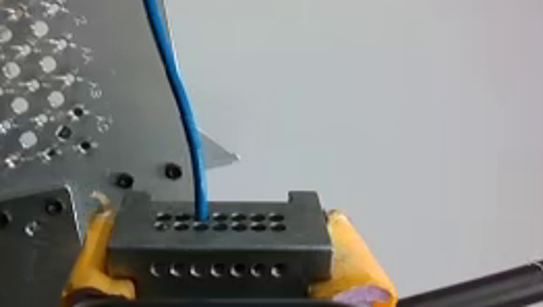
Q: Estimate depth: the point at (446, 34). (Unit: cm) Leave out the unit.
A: 43.1
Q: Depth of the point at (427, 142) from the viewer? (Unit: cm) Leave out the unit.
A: 44.1
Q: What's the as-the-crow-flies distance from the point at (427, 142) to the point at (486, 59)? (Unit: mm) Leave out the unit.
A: 69
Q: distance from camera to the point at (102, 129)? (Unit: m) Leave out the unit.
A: 0.356
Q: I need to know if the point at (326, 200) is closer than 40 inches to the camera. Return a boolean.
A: True
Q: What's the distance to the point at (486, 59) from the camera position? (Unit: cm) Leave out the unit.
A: 44.3
